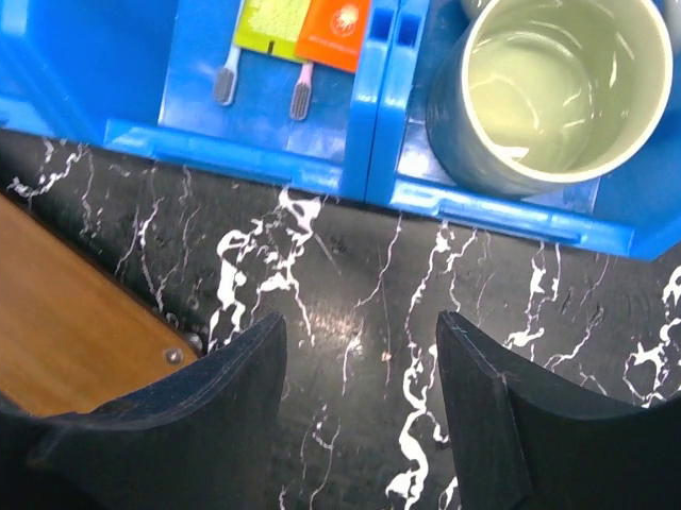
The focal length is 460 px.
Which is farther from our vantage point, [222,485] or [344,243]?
[344,243]

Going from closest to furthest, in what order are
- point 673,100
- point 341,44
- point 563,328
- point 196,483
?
point 196,483 → point 673,100 → point 341,44 → point 563,328

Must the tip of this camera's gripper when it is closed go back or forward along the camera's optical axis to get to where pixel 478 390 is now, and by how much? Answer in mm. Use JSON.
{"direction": "back", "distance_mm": 54}

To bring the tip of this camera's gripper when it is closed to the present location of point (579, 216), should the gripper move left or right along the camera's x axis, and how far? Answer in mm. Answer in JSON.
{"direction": "right", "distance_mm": 122}

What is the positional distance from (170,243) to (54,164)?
91mm

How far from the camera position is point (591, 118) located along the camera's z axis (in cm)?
25.2

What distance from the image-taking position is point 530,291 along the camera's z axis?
11.43 inches

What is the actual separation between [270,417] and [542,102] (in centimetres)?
24.0

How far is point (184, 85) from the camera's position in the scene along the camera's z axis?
29.3cm

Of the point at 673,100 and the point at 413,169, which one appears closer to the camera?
the point at 673,100

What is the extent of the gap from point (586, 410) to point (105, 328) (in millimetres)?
289

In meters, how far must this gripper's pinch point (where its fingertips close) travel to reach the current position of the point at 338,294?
0.153

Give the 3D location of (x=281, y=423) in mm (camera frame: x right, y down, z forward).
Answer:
(-40, 114, 314)

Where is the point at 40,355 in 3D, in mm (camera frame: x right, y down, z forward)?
(-186, 63, 295)

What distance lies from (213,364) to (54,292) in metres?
0.242

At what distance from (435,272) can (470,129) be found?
11.7cm

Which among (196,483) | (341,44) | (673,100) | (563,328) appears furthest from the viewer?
(563,328)

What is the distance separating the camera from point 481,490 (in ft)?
0.309

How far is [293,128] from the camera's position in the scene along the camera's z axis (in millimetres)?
289

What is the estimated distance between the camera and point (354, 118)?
187 millimetres

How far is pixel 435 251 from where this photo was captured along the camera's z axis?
29.3 centimetres

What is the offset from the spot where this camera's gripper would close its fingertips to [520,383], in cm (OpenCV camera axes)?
(3.2, 0.4, -6.7)

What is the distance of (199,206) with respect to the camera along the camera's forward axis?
30.4 cm

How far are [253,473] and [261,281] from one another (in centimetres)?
20.5

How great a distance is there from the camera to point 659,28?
18.6 centimetres

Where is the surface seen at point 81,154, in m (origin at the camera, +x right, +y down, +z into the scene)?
(-0.167, -0.065, 0.308)

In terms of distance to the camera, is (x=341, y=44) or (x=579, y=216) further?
(x=341, y=44)
